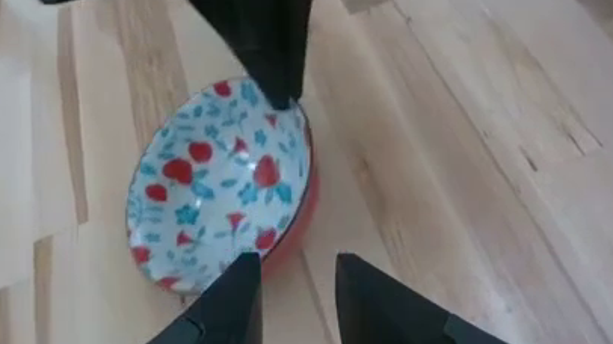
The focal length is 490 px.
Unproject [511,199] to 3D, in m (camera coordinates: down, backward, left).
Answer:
(0.016, -0.282, -0.111)

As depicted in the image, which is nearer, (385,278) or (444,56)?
(385,278)

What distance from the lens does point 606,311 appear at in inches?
9.77

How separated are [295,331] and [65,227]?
177mm

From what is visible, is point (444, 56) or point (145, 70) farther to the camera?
point (145, 70)

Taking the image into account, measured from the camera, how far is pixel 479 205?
0.284 m

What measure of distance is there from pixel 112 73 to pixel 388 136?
0.749 ft

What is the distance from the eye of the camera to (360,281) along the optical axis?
91 mm

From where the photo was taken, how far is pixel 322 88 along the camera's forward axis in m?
0.342

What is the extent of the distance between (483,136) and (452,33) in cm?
8.3

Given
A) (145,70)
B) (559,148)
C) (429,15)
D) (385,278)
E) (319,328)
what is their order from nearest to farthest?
(385,278) < (319,328) < (559,148) < (429,15) < (145,70)

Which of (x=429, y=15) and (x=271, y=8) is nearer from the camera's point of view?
(x=271, y=8)

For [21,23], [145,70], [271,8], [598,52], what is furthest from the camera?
[21,23]

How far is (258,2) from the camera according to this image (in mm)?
217

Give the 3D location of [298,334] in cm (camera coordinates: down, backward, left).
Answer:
(8.8, -26.5, 0.5)

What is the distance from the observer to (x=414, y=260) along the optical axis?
0.275m

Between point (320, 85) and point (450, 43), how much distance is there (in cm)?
8.9

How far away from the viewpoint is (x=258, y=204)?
0.893 ft

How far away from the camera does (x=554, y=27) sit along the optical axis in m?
0.332

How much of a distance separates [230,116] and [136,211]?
75 mm

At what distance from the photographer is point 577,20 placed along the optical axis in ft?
1.088

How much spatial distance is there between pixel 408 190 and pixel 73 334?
22.1cm

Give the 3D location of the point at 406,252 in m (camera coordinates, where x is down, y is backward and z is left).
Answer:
(0.045, -0.278, -0.054)
